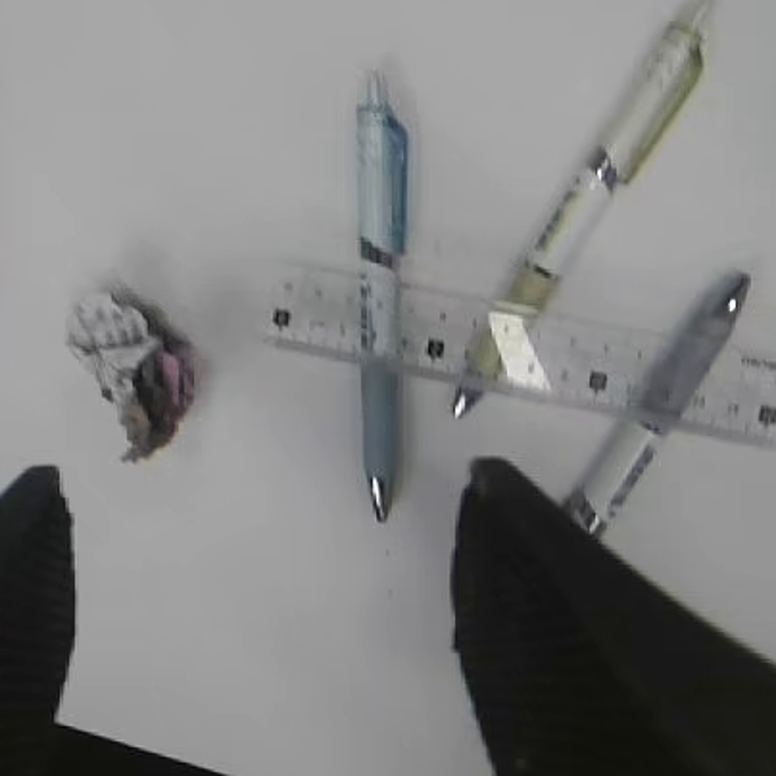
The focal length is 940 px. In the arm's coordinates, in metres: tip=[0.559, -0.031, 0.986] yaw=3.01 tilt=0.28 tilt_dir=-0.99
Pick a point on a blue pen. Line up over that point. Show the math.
Blue pen: pixel (379, 292)
Spot straight below the gripper: (356, 248)
Error right in the picture ≈ 0.007 m
Error up in the picture ≈ -0.014 m
Picture right, in the arm's axes = (cos(yaw), sin(yaw)) = (cos(3.01), sin(3.01)) = (-0.991, 0.131)
Picture up, in the arm's axes = (-sin(yaw), cos(yaw)) = (-0.131, -0.991)
Move = error right × picture right + error up × picture up = 0.007 × (-0.991, 0.131) + (-0.014) × (-0.131, -0.991) = (-0.005, 0.015) m
Target = tip + move = (0.559, -0.031) + (-0.005, 0.015) = (0.554, -0.016) m
Distance to move = √((-0.005)² + 0.015²) = 0.016 m
Lined up to begin with (within 0.02 m)? 0.016 < 0.02, so yes
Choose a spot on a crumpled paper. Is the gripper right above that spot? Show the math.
Crumpled paper: pixel (133, 371)
Spot straight below the gripper: (356, 248)
Error right in the picture ≈ -0.070 m
Error up in the picture ≈ -0.038 m
Picture right, in the arm's axes = (cos(yaw), sin(yaw)) = (cos(3.01), sin(3.01)) = (-0.991, 0.131)
Picture up, in the arm's axes = (-sin(yaw), cos(yaw)) = (-0.131, -0.991)
Move = error right × picture right + error up × picture up = -0.070 × (-0.991, 0.131) + (-0.038) × (-0.131, -0.991) = (0.074, 0.028) m
Target = tip + move = (0.559, -0.031) + (0.074, 0.028) = (0.633, -0.003) m
Distance to move = √(0.074² + 0.028²) = 0.079 m
Lined up (within 0.02 m)? 0.079 ≥ 0.02, so no
